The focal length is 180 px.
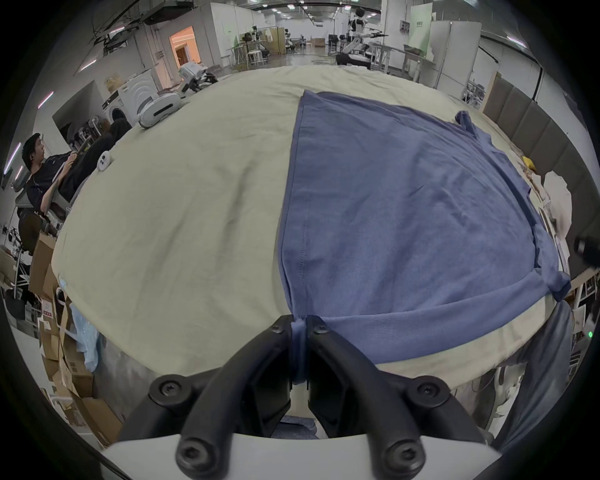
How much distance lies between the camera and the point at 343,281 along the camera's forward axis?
0.14 metres

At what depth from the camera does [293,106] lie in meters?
0.29

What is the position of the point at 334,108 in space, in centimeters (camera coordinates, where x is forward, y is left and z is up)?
(28.2, -6.7, 26.1)

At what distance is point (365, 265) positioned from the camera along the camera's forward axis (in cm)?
14.8

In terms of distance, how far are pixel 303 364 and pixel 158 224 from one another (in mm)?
220

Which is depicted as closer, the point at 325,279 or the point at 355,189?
the point at 325,279

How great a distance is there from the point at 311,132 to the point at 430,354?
12.25 inches

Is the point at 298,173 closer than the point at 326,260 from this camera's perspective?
No

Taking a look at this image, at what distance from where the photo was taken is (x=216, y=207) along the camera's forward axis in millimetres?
179

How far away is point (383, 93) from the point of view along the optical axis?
1.181 feet

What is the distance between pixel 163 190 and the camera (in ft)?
0.66

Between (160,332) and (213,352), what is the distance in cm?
6.3

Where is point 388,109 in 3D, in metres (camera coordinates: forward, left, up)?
(0.296, -0.201, 0.299)

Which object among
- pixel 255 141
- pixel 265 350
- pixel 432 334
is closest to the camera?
pixel 265 350

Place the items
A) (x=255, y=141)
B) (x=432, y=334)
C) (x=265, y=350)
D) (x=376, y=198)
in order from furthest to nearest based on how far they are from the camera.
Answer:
1. (x=255, y=141)
2. (x=376, y=198)
3. (x=432, y=334)
4. (x=265, y=350)

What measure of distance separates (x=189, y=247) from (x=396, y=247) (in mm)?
206

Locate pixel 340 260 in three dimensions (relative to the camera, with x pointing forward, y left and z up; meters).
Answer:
(0.151, -0.035, -0.017)

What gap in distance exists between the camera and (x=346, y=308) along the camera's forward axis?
131mm

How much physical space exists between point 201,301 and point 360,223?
166mm

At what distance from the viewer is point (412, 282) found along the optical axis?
0.454 ft

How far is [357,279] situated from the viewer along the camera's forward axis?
0.14 m

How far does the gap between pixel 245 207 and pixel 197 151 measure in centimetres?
16.7

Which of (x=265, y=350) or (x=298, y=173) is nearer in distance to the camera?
(x=265, y=350)
